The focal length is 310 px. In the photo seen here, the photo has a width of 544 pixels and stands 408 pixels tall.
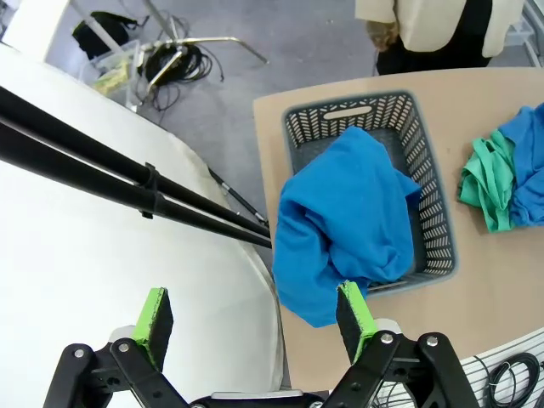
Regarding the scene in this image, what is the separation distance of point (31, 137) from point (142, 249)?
1.671ft

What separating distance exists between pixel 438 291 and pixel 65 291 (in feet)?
2.06

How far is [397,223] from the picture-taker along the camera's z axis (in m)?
0.44

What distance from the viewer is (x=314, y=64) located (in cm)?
156.5

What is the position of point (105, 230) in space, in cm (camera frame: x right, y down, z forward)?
(-33.5, 4.4, 58.7)

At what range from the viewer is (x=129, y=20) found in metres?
1.87

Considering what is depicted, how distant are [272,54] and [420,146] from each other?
1452mm

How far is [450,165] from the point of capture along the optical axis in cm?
51.8

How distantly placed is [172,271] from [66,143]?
55.0cm

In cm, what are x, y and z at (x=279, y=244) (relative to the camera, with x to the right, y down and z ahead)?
(1.7, 4.5, 40.1)

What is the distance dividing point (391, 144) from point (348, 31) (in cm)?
139.8

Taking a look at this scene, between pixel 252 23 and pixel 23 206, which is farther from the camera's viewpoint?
pixel 252 23

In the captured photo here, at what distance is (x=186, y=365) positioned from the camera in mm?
582

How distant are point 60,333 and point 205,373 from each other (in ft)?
1.29

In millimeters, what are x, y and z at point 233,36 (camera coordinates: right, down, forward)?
(-208, -1099, 1739)

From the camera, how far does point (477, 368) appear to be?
559mm

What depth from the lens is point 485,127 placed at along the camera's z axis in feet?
1.68

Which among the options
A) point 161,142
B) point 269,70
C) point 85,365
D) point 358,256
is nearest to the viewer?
point 85,365

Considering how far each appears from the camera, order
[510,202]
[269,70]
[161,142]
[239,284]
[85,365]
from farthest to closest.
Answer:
[269,70] > [161,142] > [239,284] > [510,202] > [85,365]

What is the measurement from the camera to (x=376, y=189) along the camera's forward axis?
0.40 m

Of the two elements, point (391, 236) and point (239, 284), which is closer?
point (391, 236)

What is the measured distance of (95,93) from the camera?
1.09 metres

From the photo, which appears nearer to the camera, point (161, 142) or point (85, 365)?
point (85, 365)
